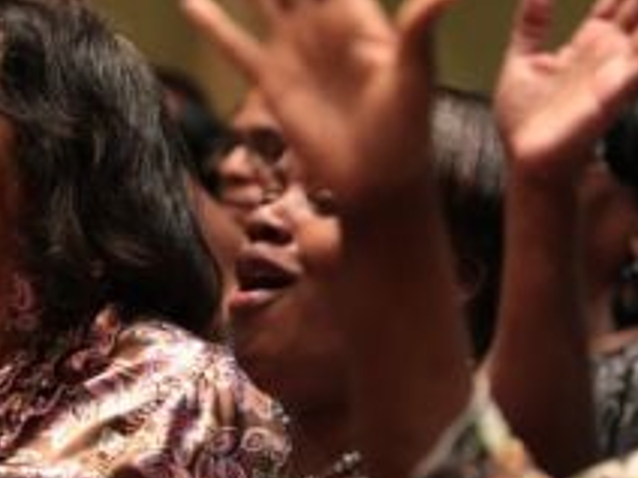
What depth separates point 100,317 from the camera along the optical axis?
3.29 meters

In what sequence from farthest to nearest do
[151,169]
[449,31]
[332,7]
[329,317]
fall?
1. [449,31]
2. [151,169]
3. [329,317]
4. [332,7]

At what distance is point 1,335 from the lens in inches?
130

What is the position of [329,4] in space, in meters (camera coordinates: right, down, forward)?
(0.01, -0.14, 2.08)

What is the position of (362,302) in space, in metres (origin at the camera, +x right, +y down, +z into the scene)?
(0.03, 0.04, 2.11)

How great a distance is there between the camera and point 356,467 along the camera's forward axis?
2.78 m

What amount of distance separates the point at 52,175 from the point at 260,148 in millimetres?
1149

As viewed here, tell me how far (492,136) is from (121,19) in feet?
15.9

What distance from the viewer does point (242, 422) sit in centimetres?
321

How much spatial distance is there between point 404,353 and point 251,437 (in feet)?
3.58

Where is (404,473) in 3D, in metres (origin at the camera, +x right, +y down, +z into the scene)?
(0.05, 0.14, 2.14)

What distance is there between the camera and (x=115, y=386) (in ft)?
10.5

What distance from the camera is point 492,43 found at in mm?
7664

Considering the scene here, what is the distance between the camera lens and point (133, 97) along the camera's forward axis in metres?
3.36

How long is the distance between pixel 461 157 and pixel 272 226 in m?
0.17

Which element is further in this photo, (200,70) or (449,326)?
(200,70)

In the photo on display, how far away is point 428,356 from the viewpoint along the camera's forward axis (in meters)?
2.12

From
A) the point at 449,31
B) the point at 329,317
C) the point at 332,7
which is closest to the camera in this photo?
the point at 332,7

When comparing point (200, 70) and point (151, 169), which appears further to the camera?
point (200, 70)

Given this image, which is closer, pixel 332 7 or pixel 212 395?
pixel 332 7

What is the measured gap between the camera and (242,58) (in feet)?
6.90

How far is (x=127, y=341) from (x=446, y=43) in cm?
450

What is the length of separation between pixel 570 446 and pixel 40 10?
46.1 inches
